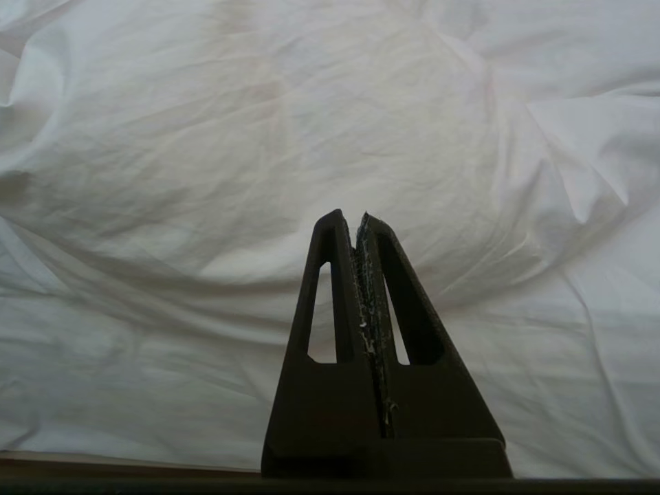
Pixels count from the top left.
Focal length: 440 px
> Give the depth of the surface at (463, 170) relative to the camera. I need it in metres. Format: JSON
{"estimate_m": 0.262}
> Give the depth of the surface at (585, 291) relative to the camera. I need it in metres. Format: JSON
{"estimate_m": 0.337}
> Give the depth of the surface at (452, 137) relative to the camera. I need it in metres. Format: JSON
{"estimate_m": 0.264}
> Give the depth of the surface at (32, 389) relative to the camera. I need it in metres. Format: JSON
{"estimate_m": 0.422}
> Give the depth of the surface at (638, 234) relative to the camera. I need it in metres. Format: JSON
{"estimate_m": 0.360}
